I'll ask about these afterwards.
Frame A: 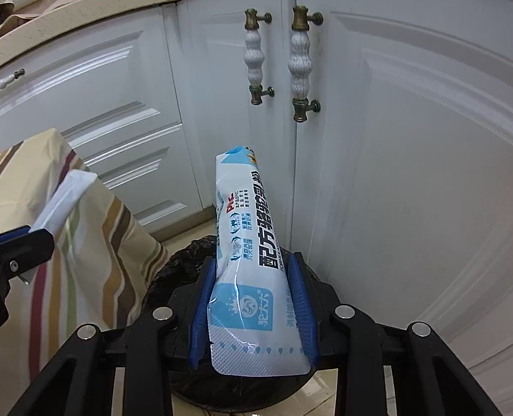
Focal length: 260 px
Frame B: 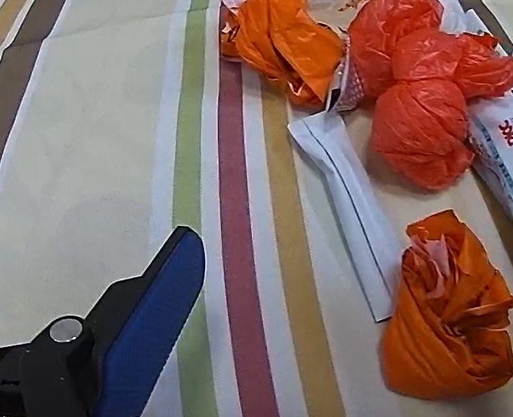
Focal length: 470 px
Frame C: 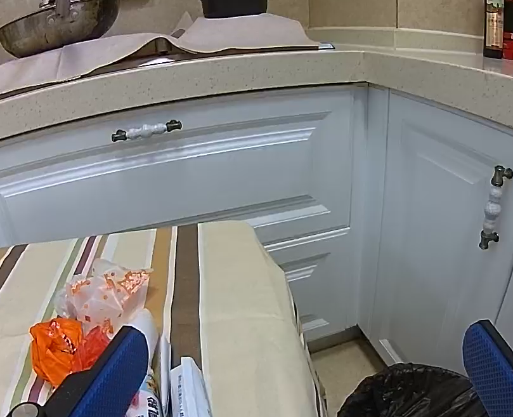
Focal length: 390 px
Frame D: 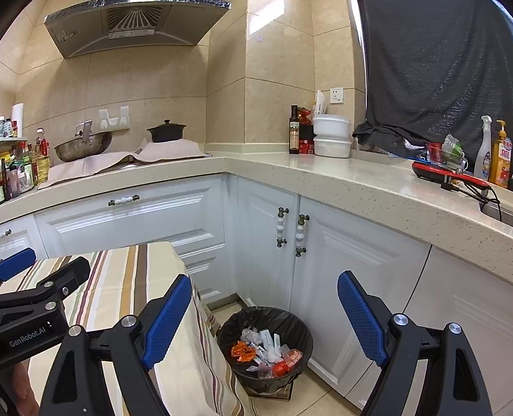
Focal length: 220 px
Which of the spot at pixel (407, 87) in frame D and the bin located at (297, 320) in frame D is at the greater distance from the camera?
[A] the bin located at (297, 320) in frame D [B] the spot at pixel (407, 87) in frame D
B

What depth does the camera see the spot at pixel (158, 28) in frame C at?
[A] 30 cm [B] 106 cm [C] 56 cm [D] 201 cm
B

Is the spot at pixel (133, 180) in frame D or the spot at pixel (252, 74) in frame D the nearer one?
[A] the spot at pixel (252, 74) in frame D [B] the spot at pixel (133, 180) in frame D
B

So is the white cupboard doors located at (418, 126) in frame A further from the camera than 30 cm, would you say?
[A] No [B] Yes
A

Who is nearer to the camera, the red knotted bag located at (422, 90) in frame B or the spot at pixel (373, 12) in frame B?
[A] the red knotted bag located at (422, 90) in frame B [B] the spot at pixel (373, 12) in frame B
A

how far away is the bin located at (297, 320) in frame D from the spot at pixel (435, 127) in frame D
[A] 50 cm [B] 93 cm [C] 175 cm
B

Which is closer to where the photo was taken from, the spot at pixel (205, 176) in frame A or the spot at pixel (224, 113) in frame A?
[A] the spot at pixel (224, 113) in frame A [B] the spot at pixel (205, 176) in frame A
A

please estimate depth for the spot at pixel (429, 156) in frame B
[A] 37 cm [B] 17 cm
B

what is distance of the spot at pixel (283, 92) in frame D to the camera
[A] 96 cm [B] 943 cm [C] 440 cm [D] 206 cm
A

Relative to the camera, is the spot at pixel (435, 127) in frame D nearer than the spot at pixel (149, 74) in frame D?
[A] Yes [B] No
A

